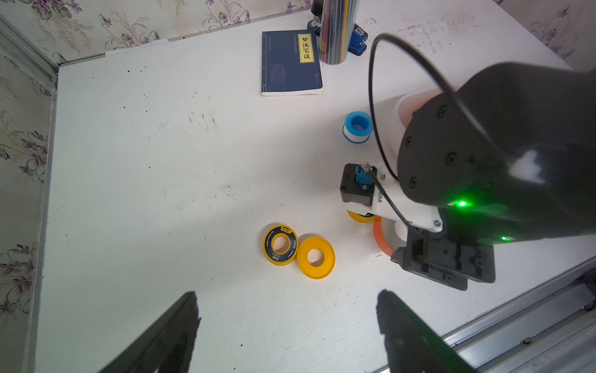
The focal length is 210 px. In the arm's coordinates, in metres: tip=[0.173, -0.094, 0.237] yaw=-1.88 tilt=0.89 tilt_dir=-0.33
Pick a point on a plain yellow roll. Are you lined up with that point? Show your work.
Plain yellow roll: pixel (315, 257)
Spot straight below the gripper: (291, 288)
Error right in the image ≈ 0.037 m
Error up in the image ≈ 0.040 m
Image right, in the arm's axes = (cos(yaw), sin(yaw)) = (cos(-1.88), sin(-1.88)) = (-0.304, -0.953)
Image up, in the arm's axes = (-sin(yaw), cos(yaw)) = (0.953, -0.304)
Move = error right × image right + error up × image up = 0.037 × (-0.304, -0.953) + 0.040 × (0.953, -0.304) = (0.027, -0.047) m
Target = tip + move = (0.173, -0.094) + (0.027, -0.047) = (0.200, -0.141) m
Length of the move = √(0.027² + (-0.047)²) = 0.054 m
Lined up (within 0.02 m)? 0.054 ≥ 0.02, so no
